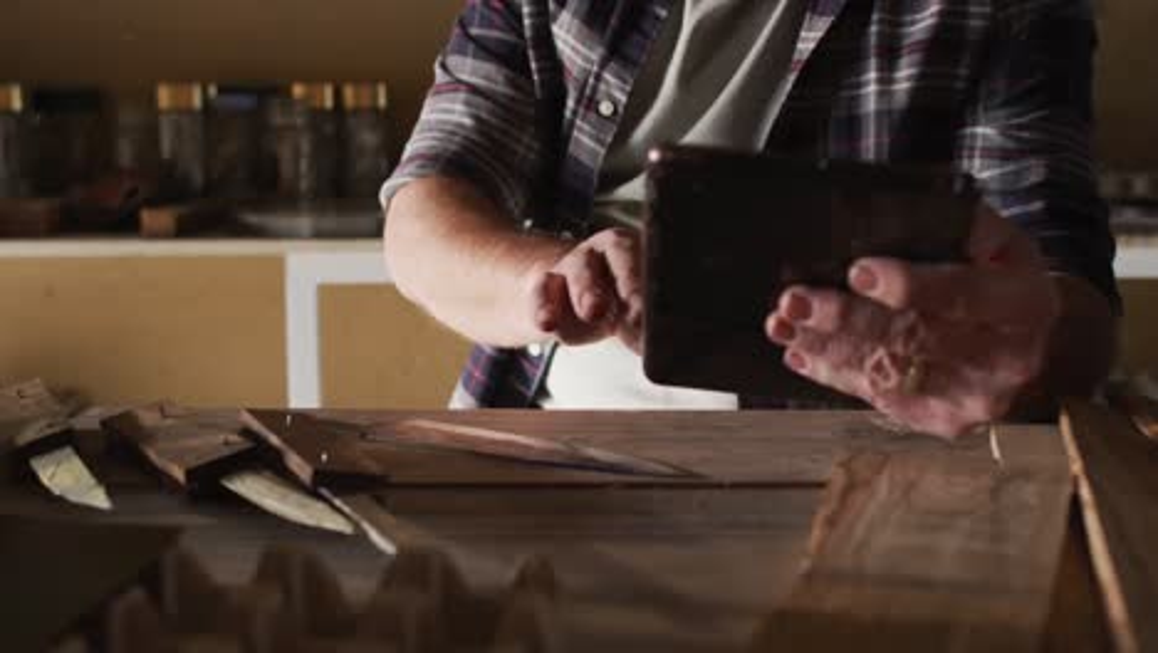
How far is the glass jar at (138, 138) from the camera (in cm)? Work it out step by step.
Endpoints: (134, 95), (134, 172)
True size ≈ 8.8 cm
Apparent size = 172 - 95 = 77 px
Focal length ≈ 1400 px
Depth = focal length * true size / apparent size = 1400 * 8.8 / 77 = 160.0 cm
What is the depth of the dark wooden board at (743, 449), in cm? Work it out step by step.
Endpoints: (357, 444), (1062, 444)
True size ≈ 29.0 cm
Apparent size = 1062 - 357 = 705 px
Depth = focal length * true size / apparent size = 1400 * 29.0 / 705 = 57.6 cm
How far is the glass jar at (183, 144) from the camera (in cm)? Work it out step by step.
Endpoints: (185, 82), (190, 192)
True size ≈ 12.3 cm
Apparent size = sqrt((190 - 185)^2 + (192 - 82)^2) = 110 px
Depth = focal length * true size / apparent size = 1400 * 12.3 / 110 = 156.5 cm
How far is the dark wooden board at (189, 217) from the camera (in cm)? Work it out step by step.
Endpoints: (139, 223), (229, 215)
True size ≈ 9.0 cm
Apparent size = sqrt((229 - 139)^2 + (223 - 215)^2) = 90 px
Depth = focal length * true size / apparent size = 1400 * 9.0 / 90 = 140.0 cm
